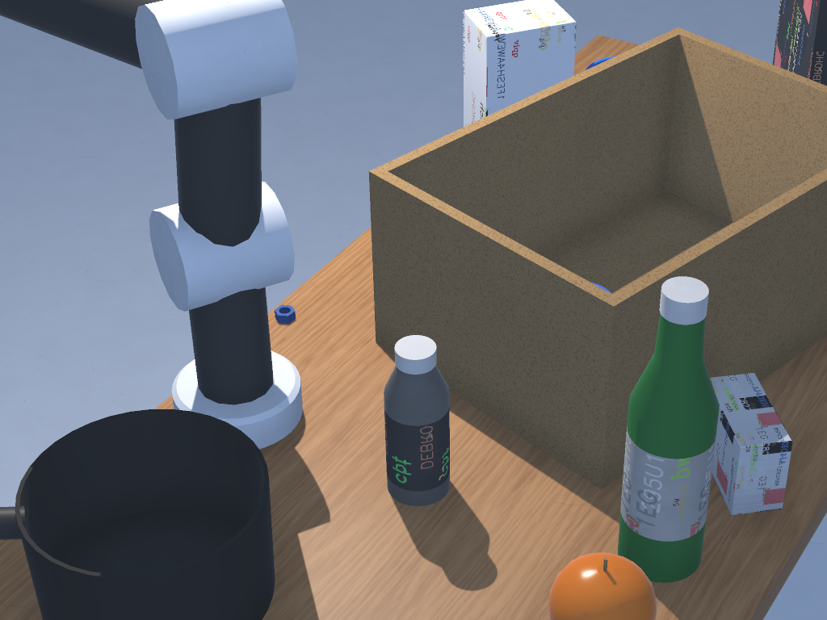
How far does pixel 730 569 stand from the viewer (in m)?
1.124

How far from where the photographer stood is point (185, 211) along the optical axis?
1136mm

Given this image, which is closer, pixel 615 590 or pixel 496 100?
pixel 615 590

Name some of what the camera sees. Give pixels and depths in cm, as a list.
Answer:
- nut (285, 314): 137.8 cm
- box (749, 446): 113.3 cm

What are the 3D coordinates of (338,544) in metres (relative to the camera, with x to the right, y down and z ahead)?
(-0.055, 0.172, 1.153)

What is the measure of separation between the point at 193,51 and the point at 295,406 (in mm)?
342

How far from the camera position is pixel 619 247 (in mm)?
1465

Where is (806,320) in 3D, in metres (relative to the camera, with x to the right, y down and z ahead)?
(0.327, 0.009, 1.312)

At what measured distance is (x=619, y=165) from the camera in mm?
1473

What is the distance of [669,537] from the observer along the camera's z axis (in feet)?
3.575

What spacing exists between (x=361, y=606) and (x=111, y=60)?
2445 mm

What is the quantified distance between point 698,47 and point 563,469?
45.0cm

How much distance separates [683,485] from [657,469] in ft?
0.073

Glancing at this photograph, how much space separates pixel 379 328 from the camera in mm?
1341

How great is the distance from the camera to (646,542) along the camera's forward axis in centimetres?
109.8

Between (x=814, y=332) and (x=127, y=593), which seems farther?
(x=814, y=332)

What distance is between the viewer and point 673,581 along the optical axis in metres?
1.115

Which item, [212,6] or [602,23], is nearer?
[212,6]
